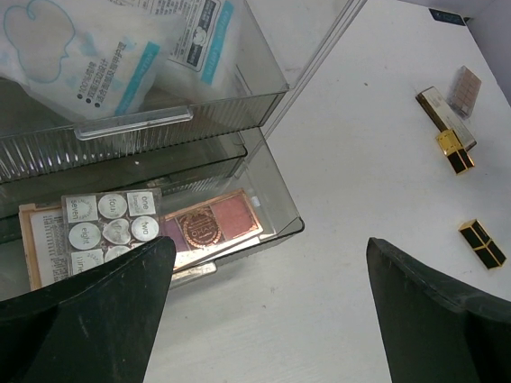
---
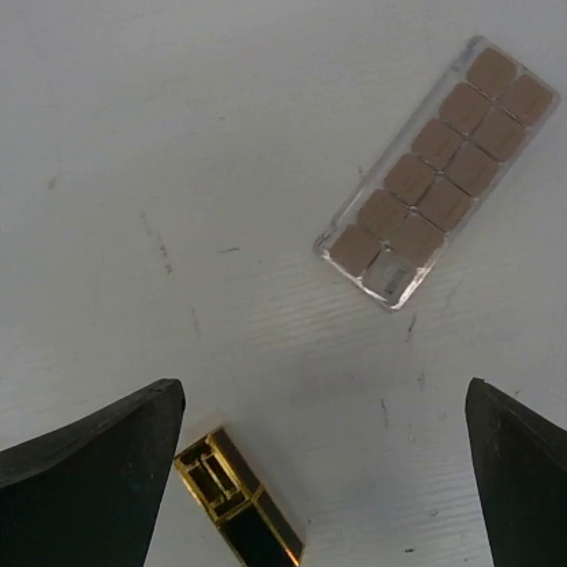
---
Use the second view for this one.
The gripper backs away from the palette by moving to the left.
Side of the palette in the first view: left.
